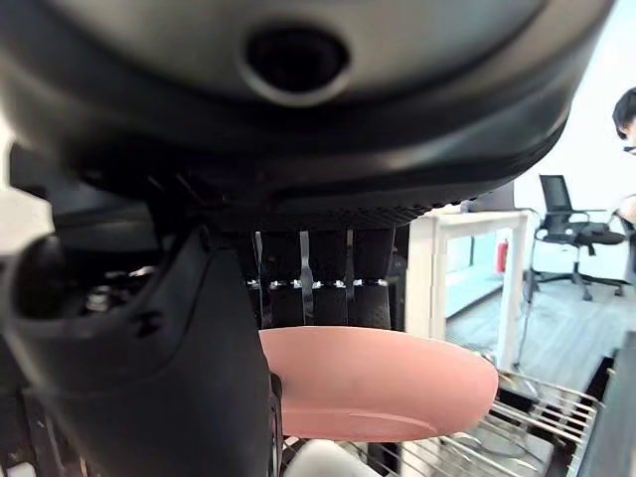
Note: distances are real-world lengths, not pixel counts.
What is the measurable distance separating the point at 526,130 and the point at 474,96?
0.049ft

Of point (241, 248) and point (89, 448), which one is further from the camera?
point (241, 248)

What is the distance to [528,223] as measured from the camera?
3.059 ft

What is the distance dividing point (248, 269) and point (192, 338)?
0.06 m

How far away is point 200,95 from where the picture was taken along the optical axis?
0.04m

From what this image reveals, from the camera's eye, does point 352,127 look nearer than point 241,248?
Yes

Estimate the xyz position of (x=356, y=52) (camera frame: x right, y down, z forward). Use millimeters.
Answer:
(5, -26, 39)

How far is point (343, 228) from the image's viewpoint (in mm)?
93

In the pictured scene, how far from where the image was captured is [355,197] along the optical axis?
6.2 cm

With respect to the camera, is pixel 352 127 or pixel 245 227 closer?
pixel 352 127

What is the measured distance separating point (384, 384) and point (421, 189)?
8.5 cm

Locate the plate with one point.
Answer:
[379, 383]

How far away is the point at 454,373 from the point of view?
0.411 ft

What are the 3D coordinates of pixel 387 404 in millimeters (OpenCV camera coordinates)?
(27, 60, 116)

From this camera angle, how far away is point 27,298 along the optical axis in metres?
0.05

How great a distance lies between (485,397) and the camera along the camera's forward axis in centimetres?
12.6

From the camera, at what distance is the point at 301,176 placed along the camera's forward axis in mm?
54

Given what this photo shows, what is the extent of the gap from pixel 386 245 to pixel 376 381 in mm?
52
